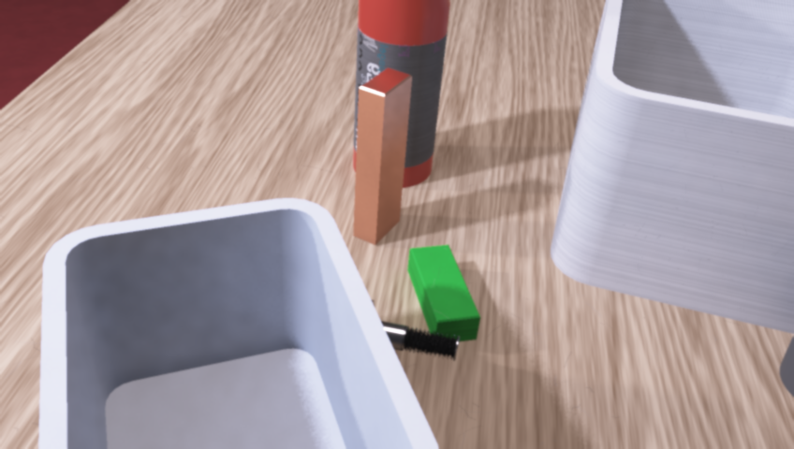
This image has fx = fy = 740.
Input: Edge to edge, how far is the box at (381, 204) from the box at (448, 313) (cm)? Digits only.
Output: 2.6
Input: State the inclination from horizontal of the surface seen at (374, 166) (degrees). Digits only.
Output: 90
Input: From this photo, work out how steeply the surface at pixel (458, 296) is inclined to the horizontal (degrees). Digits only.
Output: 0
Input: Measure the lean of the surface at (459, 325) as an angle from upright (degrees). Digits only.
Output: 0
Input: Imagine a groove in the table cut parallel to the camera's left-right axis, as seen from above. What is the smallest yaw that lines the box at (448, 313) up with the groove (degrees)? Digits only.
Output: 77
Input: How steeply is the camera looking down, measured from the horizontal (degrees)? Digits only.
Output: 38
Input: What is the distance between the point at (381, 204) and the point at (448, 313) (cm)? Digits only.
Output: 7.9
